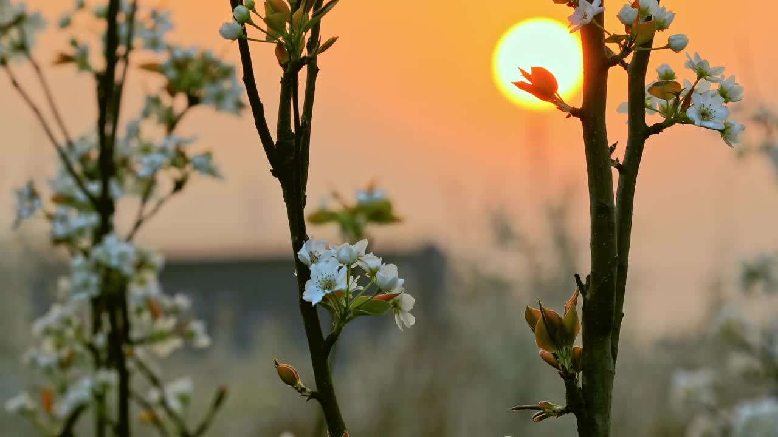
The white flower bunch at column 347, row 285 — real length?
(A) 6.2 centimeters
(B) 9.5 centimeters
B
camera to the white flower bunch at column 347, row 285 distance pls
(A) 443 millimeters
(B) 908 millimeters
B
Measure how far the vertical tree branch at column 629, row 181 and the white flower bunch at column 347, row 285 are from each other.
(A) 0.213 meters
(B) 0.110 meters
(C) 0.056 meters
A
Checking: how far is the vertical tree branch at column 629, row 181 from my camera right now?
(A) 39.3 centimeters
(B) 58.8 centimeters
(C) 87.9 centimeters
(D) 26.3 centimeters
C
